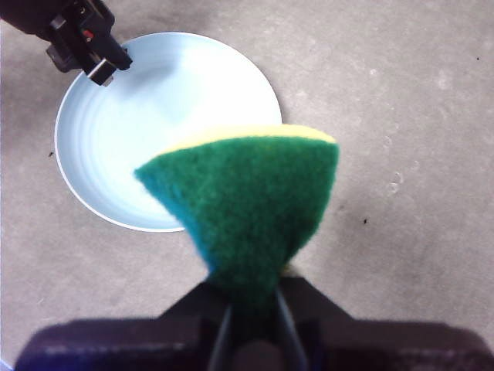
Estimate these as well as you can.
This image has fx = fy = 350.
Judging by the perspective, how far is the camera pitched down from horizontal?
About 70°.
